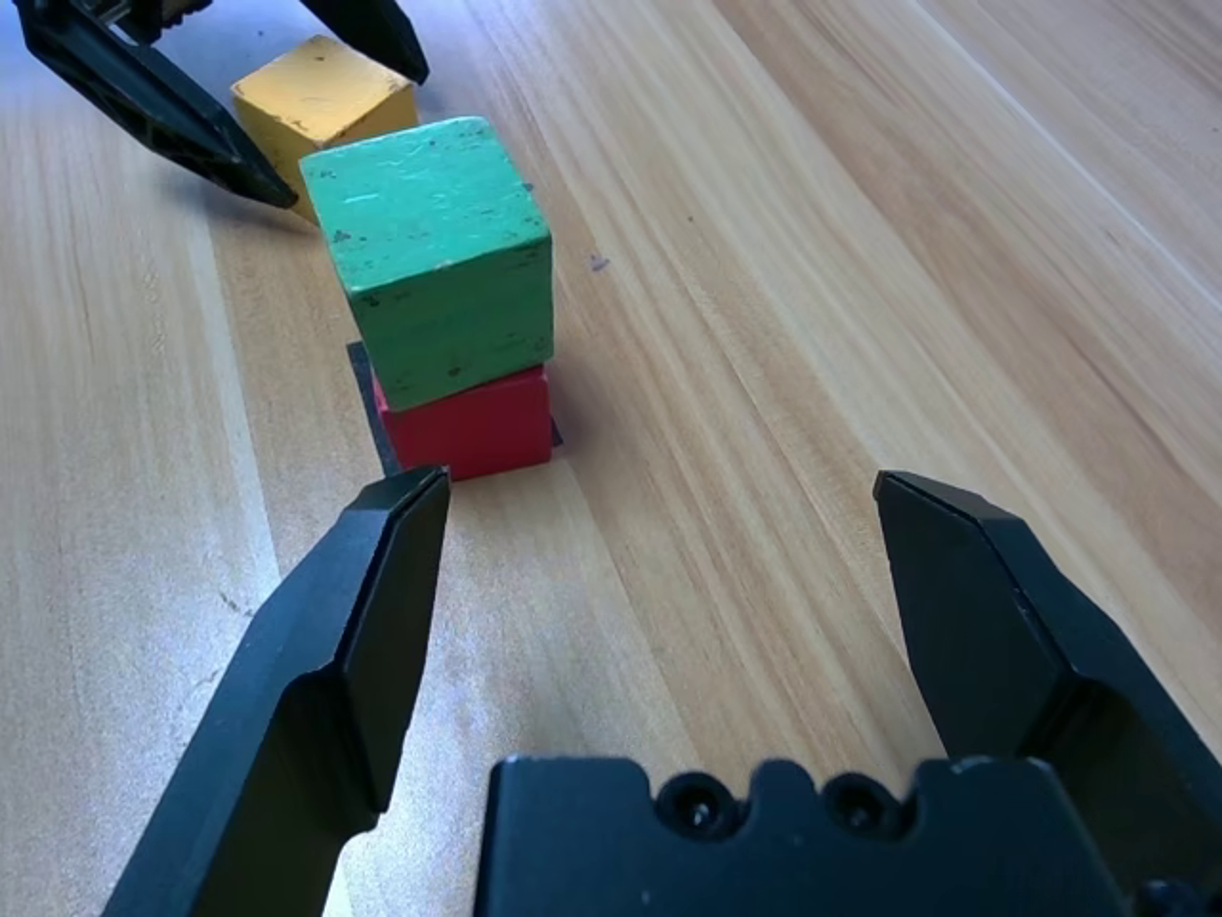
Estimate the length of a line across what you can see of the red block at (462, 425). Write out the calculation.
True size ≈ 3.9 cm
Edge pixels: (389, 431), (549, 420)
Size in pixels = √((549 − 389)² + (431 − 420)²) = 160 px
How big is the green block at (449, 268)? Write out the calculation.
True size ≈ 5.4 cm
Edge pixels: (401, 131), (488, 380)
Size in pixels = √((488 − 401)² + (380 − 131)²) = 264 px
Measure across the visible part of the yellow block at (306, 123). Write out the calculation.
True size ≈ 4.3 cm
Edge pixels: (270, 159), (371, 60)
Size in pixels = √((371 − 270)² + (159 − 60)²) = 141 px
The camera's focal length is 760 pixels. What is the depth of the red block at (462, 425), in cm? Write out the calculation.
Depth = focal length × true size / size in pixels = 760 × 3.9 / 160 = 18.5 cm
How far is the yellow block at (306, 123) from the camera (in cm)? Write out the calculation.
Depth = focal length × true size / size in pixels = 760 × 4.3 / 141 = 23.2 cm
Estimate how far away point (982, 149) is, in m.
0.281
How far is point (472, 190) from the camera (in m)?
0.146
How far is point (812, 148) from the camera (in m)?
0.277
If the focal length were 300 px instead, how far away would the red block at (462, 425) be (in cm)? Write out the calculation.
Depth = focal length × true size / size in pixels = 300 × 3.9 / 160 = 7.3 cm
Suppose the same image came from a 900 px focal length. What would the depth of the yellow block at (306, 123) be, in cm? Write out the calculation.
Depth = focal length × true size / size in pixels = 900 × 4.3 / 141 = 27.4 cm
